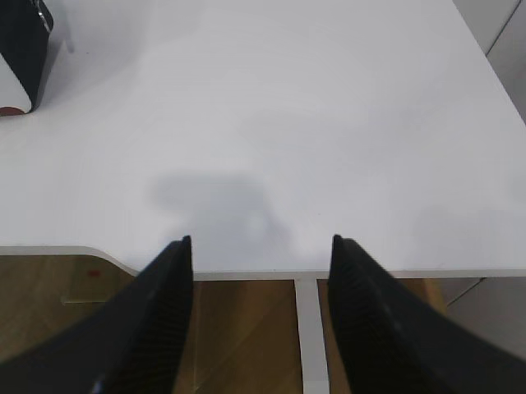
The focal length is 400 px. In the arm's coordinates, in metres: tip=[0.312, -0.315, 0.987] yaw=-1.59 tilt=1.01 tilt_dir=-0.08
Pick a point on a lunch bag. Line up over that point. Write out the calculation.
Lunch bag: at (20, 49)
Where the gripper would land: (226, 369)
Offset right in the image ≈ -0.199 m
Offset up in the image ≈ 0.263 m
Image right, in the arm's axes = (cos(yaw), sin(yaw)) = (cos(-1.59), sin(-1.59)) = (-0.019, -1.000)
Image up, in the arm's axes = (-sin(yaw), cos(yaw)) = (1.000, -0.019)
Move = offset right × image right + offset up × image up = -0.199 × (-0.019, -1.000) + 0.263 × (1.000, -0.019) = (0.267, 0.194) m
Target = tip + move = (0.312, -0.315) + (0.267, 0.194) = (0.579, -0.121) m
Distance to move = √(0.267² + 0.194²) = 0.330 m
Lined up already (within 0.02 m)? 0.330 ≥ 0.02, so no
